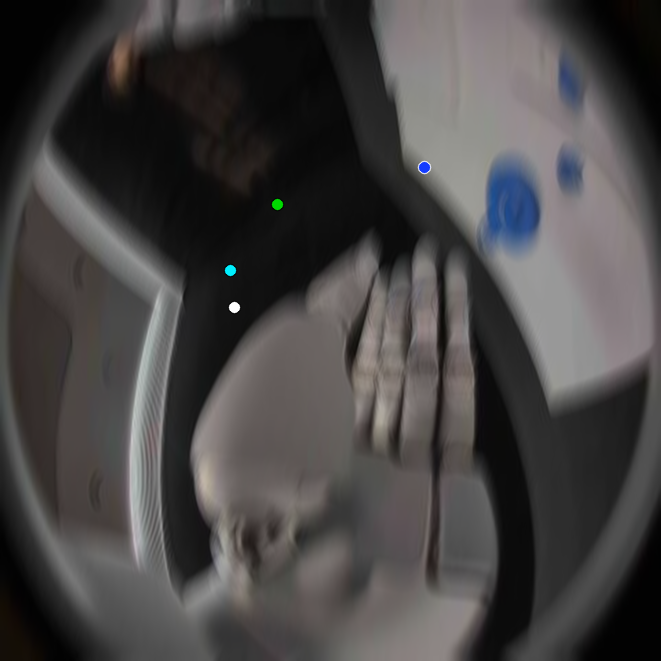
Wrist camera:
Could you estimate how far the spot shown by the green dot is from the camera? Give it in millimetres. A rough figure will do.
Approximately 1185 mm
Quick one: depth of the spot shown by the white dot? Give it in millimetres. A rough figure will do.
Approximately 1070 mm
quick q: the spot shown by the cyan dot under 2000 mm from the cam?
Yes
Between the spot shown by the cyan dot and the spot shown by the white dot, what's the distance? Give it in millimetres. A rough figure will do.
Approximately 274 mm
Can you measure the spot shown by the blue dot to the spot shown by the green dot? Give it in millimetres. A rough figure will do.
Approximately 1206 mm
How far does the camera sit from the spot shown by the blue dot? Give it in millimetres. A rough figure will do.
Approximately 234 mm
